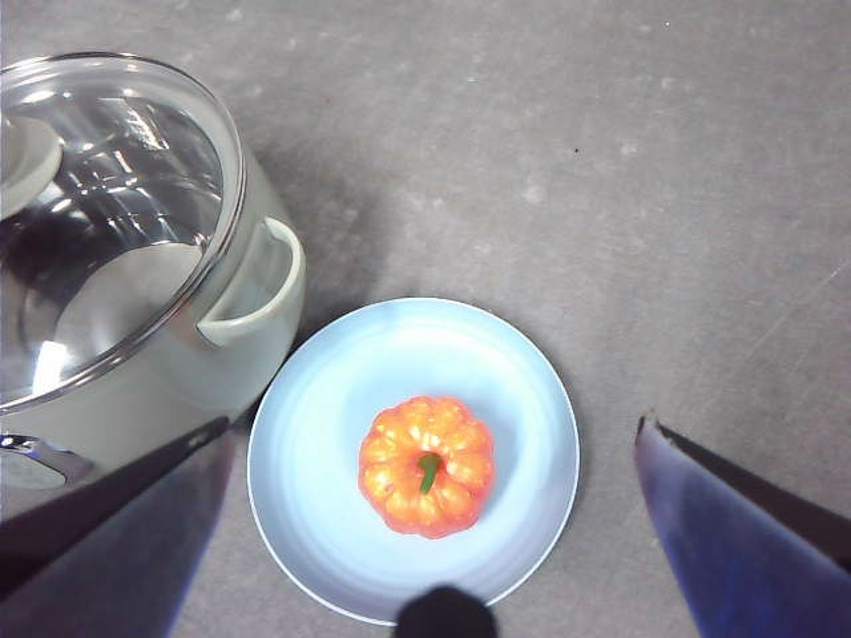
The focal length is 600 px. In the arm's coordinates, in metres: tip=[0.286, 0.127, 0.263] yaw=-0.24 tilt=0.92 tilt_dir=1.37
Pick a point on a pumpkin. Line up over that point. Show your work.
Pumpkin: at (427, 465)
Where the gripper would land: (452, 587)
Offset right in the image ≈ -0.013 m
Offset up in the image ≈ 0.052 m
Image right, in the arm's axes = (cos(yaw), sin(yaw)) = (cos(-0.24), sin(-0.24)) = (0.971, -0.238)
Image up, in the arm's axes = (-sin(yaw), cos(yaw)) = (0.238, 0.971)
Move = offset right × image right + offset up × image up = -0.013 × (0.971, -0.238) + 0.052 × (0.238, 0.971) = (0.000, 0.054) m
Goal = tip + move = (0.286, 0.127) + (0.000, 0.054) = (0.286, 0.181) m
Length of the move = √(0.000² + 0.054²) = 0.054 m
Lined up to begin with (within 0.02 m)? 0.054 ≥ 0.02, so no
